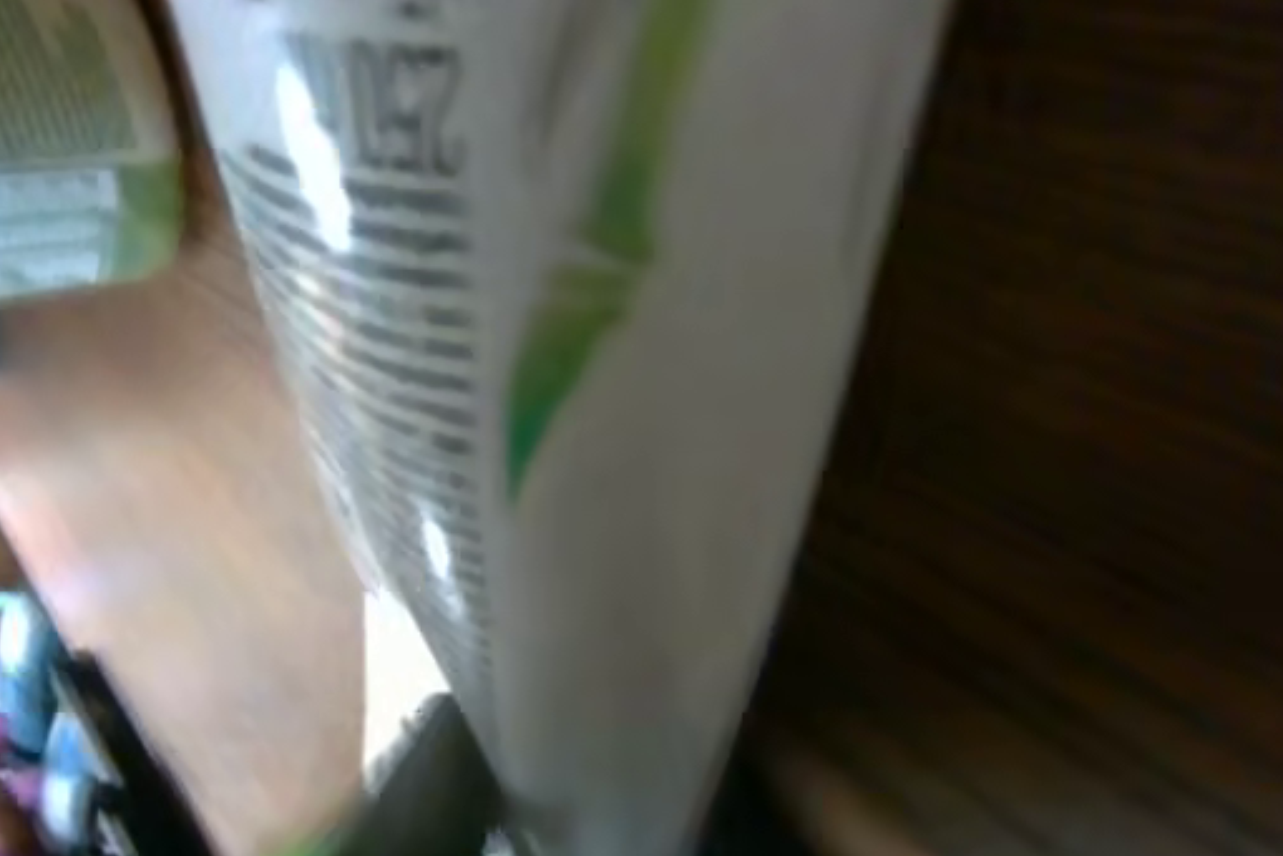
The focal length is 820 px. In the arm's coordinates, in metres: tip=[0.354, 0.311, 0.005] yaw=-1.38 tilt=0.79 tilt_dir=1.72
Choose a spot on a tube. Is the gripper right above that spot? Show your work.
Tube: pixel (607, 366)
Going straight down, the gripper lands at: (654, 679)
Gap right in the picture ≈ 0.013 m (measured parallel to the ground, though from here the point appears left of the landing spot)
Gap up in the picture ≈ 0.050 m
Picture right, in the arm's axes = (cos(yaw), sin(yaw)) = (cos(-1.38), sin(-1.38)) = (0.190, -0.982)
Picture up, in the arm's axes = (-sin(yaw), cos(yaw)) = (0.982, 0.190)
Move = gap right * picture right + gap up * picture up = 0.013 * (0.190, -0.982) + 0.050 * (0.982, 0.190) = (0.052, -0.003) m
Goal = tip + move = (0.354, 0.311) + (0.052, -0.003) = (0.406, 0.308) m
Distance to move = sqrt(0.052^2 + (-0.003)^2) = 0.052 m
Lined up (within 0.02 m)? 0.052 >= 0.02, so no
